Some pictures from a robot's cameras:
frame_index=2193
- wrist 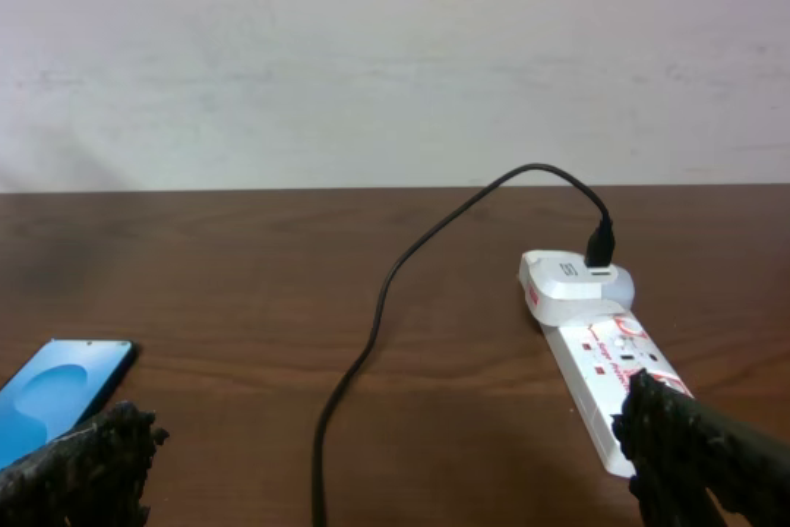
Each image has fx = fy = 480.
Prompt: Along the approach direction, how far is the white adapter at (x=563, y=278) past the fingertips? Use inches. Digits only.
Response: 8.7

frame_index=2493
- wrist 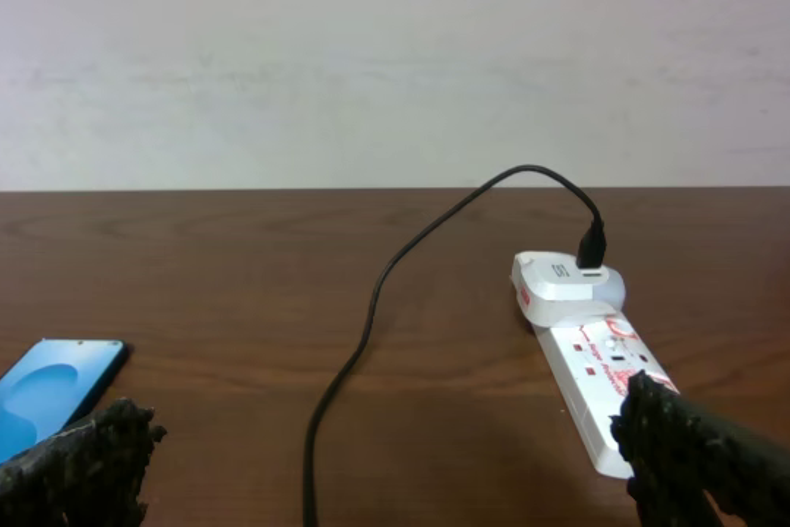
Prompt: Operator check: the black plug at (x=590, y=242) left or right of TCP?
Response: right

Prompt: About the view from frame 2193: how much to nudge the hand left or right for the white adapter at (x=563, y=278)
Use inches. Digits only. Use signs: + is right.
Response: +5.2

